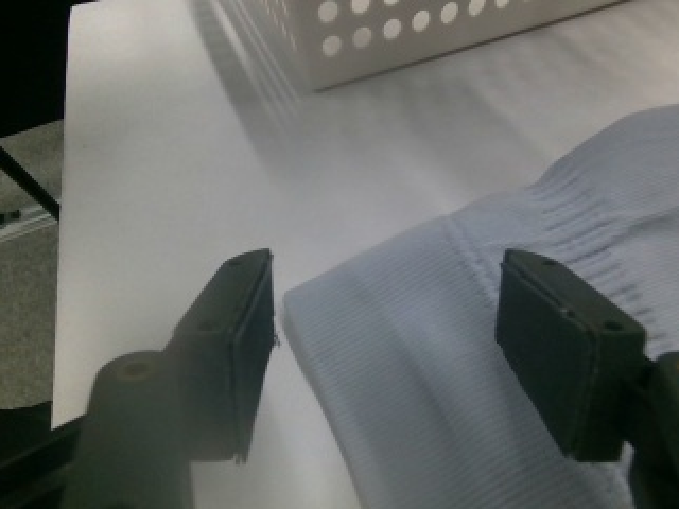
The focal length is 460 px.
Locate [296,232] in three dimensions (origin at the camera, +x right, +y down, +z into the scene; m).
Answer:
(-0.016, -0.008, 0.177)

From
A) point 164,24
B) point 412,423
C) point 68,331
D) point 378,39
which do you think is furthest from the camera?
point 164,24

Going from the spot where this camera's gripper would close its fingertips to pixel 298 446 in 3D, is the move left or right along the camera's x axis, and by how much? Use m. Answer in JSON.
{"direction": "left", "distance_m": 0.022}

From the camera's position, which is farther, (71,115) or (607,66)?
(71,115)

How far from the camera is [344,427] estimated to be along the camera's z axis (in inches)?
5.07

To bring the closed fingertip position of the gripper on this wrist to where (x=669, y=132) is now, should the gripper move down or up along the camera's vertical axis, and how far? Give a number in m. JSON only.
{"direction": "up", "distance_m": 0.041}

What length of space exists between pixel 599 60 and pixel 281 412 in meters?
0.22

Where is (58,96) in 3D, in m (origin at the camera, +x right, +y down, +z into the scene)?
(-0.798, -0.449, 1.311)

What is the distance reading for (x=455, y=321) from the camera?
0.413 feet

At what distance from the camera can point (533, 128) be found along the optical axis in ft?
0.65

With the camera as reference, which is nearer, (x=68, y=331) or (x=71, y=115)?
(x=68, y=331)

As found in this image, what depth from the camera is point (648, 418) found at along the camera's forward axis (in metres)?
0.06

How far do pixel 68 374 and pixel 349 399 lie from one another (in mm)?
95

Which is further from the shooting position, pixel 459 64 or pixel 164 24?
pixel 164 24

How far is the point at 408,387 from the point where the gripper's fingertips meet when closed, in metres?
0.03

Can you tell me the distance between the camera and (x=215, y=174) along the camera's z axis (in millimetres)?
203

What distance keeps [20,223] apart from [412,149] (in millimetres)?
1428

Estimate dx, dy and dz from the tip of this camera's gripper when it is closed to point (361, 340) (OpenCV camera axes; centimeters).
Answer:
(-0.4, 1.9, 2.5)

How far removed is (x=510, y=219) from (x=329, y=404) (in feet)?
0.25

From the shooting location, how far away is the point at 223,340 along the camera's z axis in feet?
0.23

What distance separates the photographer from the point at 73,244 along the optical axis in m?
0.19

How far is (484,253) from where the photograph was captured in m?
0.13

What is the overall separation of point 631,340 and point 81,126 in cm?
26.0

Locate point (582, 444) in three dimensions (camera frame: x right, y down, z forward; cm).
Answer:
(3.8, 3.0, 7.1)

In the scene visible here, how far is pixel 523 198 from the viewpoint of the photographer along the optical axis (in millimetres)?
138

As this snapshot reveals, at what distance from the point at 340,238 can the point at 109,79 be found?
18.8 centimetres

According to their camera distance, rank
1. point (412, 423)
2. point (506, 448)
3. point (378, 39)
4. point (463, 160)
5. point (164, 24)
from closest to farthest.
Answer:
point (506, 448) → point (412, 423) → point (463, 160) → point (378, 39) → point (164, 24)
